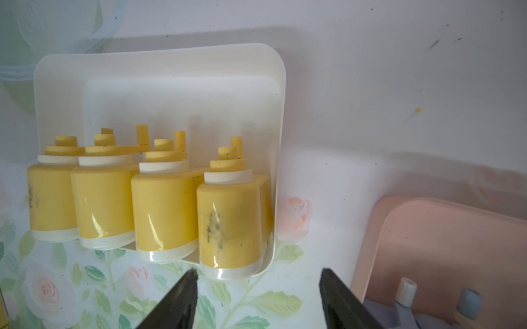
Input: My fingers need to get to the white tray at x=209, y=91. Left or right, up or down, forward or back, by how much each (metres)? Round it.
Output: left by 0.06 meters, up by 0.07 meters, forward by 0.15 meters
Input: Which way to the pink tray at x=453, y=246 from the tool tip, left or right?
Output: right
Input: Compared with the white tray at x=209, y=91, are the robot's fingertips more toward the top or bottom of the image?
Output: bottom
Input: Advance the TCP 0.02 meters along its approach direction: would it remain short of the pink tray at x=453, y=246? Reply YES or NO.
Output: YES
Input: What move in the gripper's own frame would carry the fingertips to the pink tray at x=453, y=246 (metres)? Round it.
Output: right by 0.17 meters, down by 0.04 meters, forward by 0.06 meters
